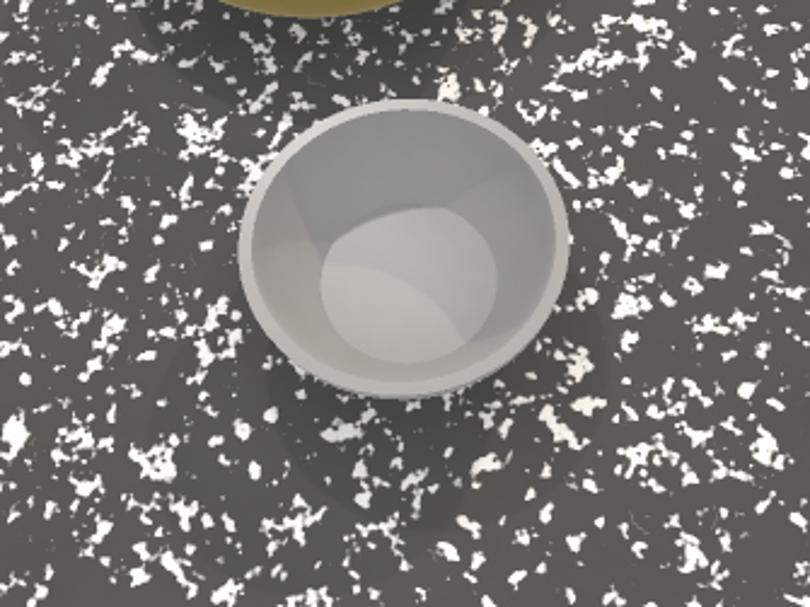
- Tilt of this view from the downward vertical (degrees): 24 degrees
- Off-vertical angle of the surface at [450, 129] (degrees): 17 degrees
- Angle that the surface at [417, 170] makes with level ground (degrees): 51 degrees
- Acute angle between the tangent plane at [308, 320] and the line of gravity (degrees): 39 degrees
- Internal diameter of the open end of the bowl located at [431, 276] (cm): 10.2 cm
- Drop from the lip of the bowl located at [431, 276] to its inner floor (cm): 3.3 cm
